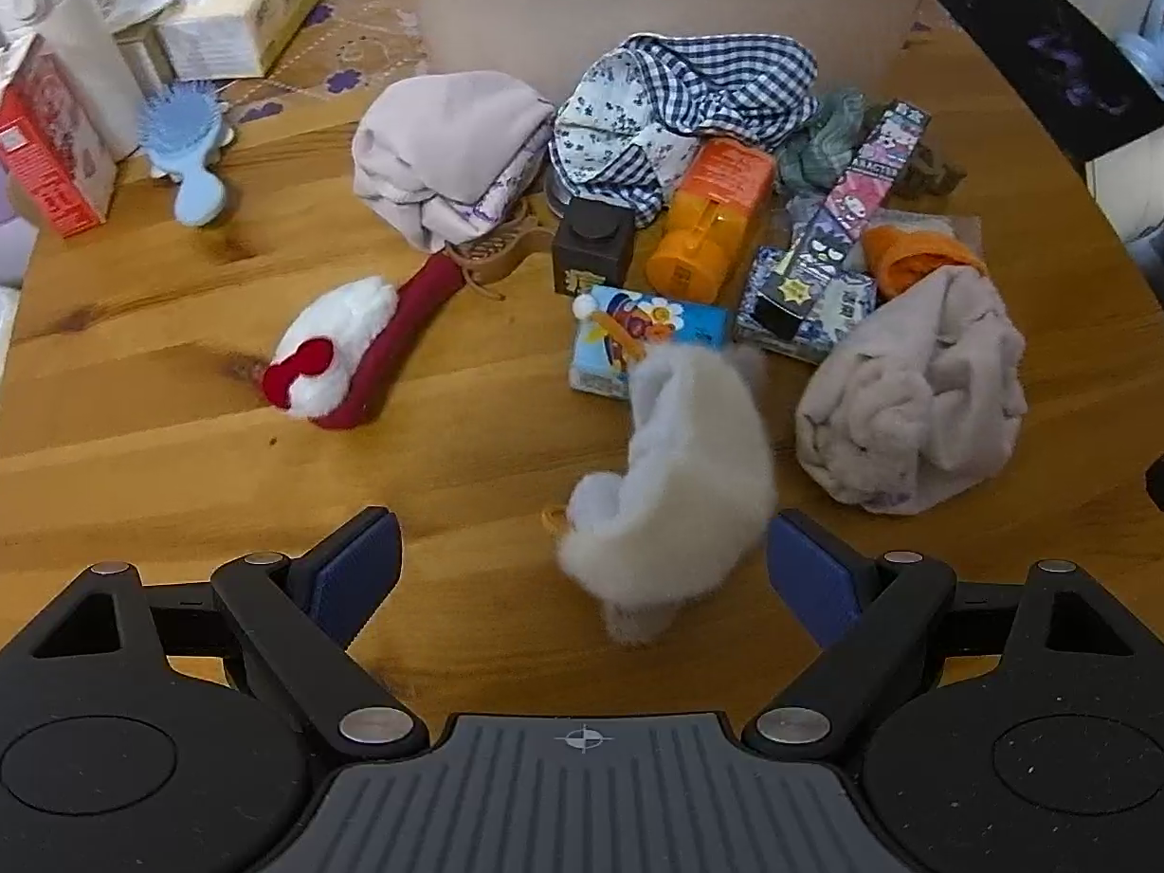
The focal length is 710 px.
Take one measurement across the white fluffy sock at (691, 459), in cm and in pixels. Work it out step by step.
Actual size ≈ 13.0 cm
Edge pixels: (615, 641), (739, 345)
Apparent size = √((739 − 615)² + (641 − 345)²) = 321 px
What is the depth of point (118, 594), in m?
0.077
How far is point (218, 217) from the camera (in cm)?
38.9
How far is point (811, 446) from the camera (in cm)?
28.7
